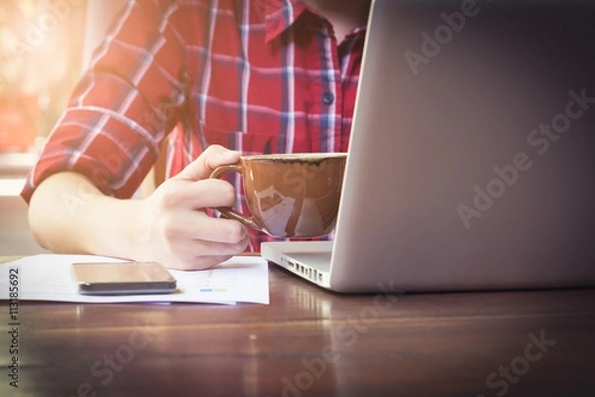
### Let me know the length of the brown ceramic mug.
Roughly 11.8 centimetres.

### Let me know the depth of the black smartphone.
The camera is 90.3 centimetres from the black smartphone.

